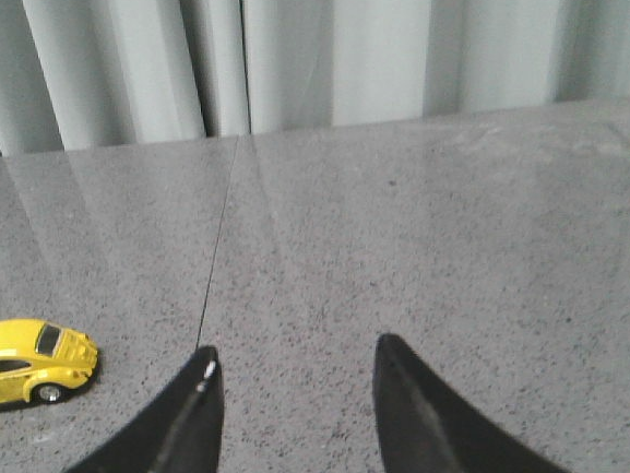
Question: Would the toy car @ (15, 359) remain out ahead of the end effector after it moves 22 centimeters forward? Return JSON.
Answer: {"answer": false}

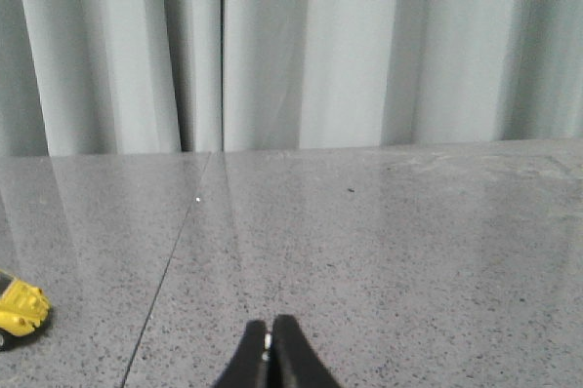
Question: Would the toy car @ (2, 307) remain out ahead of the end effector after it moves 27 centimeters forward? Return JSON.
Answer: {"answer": false}

